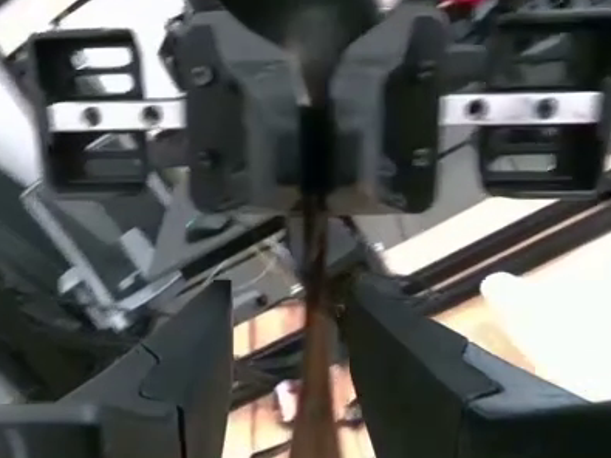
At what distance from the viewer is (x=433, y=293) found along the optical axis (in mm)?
645

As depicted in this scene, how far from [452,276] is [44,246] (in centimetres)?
266.0

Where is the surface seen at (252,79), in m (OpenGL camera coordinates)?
(-0.014, 0.039, -0.127)

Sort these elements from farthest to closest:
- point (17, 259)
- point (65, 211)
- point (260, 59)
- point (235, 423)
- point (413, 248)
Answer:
point (17, 259) > point (65, 211) > point (413, 248) > point (235, 423) > point (260, 59)

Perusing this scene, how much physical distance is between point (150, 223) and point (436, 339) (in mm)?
2034

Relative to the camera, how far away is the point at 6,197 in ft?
9.14

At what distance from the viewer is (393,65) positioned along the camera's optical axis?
0.13m

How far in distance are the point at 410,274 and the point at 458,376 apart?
0.64 metres

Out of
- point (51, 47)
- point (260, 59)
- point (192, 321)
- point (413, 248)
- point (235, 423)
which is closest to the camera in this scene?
point (192, 321)

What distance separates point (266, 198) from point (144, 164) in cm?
7.5

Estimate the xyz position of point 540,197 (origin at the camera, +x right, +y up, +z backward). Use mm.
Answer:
(77, 11, -176)

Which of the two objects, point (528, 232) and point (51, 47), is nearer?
point (51, 47)

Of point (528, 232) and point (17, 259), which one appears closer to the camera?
point (528, 232)

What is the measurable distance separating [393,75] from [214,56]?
0.05 metres

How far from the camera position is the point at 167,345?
0.238 feet

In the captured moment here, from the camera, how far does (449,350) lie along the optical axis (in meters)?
0.07

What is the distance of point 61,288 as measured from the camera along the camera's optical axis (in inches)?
83.26

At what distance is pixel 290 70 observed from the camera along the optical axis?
0.437ft

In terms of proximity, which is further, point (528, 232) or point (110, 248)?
point (110, 248)

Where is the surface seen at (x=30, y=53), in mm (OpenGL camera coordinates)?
(-92, 59, -155)

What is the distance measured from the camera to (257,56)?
0.454 feet

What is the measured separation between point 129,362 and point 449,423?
0.04 meters

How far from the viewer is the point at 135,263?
6.538ft
